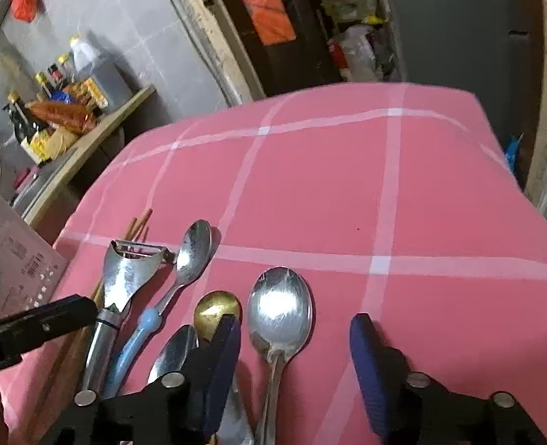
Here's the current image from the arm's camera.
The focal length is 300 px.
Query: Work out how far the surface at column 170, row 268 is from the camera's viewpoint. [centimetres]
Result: About 20 cm from the camera.
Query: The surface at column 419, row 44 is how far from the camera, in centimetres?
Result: Roughly 70 cm.
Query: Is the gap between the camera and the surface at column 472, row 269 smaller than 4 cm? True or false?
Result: false
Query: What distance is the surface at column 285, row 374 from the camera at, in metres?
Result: I'd say 0.12 m.
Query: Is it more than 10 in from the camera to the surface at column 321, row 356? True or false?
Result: false
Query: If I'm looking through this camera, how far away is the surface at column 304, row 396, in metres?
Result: Around 0.10 m.
